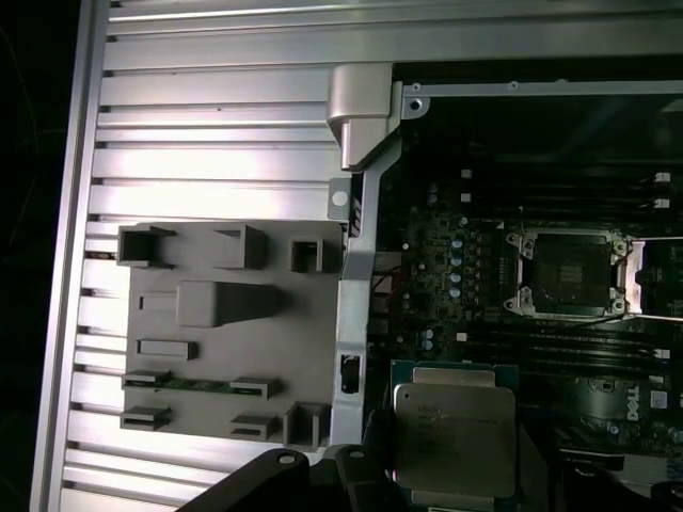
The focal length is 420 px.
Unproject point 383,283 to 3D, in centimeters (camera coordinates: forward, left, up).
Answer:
(33.7, -3.5, -1.5)

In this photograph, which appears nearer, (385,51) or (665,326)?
(665,326)

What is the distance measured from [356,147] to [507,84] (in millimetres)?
83

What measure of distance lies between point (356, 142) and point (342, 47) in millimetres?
223

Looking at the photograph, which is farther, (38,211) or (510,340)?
(38,211)

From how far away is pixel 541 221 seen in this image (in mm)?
342

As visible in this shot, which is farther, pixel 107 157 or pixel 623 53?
pixel 107 157

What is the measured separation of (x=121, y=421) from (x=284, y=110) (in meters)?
0.328

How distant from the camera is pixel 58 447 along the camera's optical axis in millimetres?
421

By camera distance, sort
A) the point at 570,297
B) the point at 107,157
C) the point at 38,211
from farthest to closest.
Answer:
the point at 38,211, the point at 107,157, the point at 570,297

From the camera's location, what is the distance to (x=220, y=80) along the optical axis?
0.422m

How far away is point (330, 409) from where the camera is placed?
37.0cm

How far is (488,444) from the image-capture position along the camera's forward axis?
5.20 inches

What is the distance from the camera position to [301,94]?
404 mm

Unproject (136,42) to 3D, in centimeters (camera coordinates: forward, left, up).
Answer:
(44.4, 21.6, 23.6)

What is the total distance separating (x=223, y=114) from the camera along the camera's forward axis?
0.418m

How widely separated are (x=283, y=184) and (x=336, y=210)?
174 mm

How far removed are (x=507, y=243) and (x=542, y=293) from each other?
0.049 metres

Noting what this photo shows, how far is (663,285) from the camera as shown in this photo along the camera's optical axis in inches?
12.81

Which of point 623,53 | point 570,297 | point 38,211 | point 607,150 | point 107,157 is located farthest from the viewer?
point 38,211

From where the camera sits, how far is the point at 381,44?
394mm

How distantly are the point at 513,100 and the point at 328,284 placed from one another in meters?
0.216

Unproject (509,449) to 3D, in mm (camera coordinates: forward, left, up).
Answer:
(130, -53, -58)
